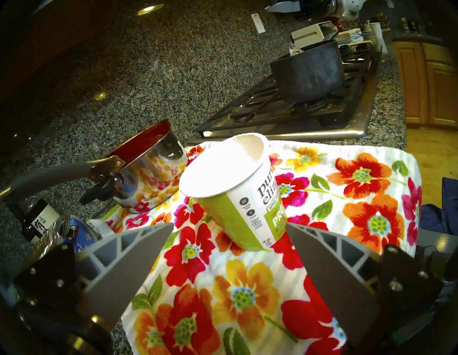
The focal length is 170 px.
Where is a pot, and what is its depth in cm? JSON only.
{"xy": [307, 75], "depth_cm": 30.1}
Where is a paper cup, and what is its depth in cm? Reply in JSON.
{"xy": [240, 157], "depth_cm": 16.9}
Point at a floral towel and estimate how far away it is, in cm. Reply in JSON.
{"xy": [210, 296], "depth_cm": 15.1}
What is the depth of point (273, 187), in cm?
14.3
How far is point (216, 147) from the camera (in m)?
0.188
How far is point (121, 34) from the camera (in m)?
0.447
